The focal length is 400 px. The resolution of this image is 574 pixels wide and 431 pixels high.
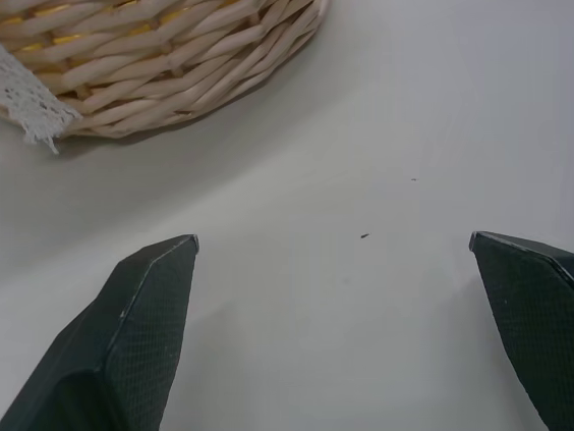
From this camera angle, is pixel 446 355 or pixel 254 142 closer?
pixel 446 355

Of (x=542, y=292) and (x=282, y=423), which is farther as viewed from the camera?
(x=282, y=423)

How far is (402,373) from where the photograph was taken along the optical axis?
0.097 m

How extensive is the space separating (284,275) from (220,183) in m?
0.048

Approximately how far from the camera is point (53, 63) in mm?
138

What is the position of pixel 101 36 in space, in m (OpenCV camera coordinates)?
(-0.062, -0.060, 0.133)

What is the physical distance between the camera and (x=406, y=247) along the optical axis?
0.398 ft

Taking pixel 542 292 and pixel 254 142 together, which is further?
pixel 254 142

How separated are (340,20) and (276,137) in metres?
0.079

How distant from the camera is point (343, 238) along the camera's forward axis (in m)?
0.128

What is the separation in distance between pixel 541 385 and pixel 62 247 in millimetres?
150

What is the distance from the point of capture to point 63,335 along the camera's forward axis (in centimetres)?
6.1

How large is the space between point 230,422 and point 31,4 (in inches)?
5.23

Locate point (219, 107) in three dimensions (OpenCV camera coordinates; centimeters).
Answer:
(-2.9, -4.7, 17.5)

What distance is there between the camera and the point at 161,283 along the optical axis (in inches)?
3.02

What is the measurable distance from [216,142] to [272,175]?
0.032 metres

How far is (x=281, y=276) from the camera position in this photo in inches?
4.79

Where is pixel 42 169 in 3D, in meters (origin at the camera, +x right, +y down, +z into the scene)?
(-0.106, -0.020, 0.173)

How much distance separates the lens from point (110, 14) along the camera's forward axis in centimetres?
12.7

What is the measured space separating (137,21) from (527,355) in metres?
0.143

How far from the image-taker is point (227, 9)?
0.134m

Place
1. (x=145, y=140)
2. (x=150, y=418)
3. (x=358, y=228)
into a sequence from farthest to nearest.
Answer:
(x=145, y=140)
(x=358, y=228)
(x=150, y=418)

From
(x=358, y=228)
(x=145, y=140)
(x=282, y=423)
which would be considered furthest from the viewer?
(x=145, y=140)
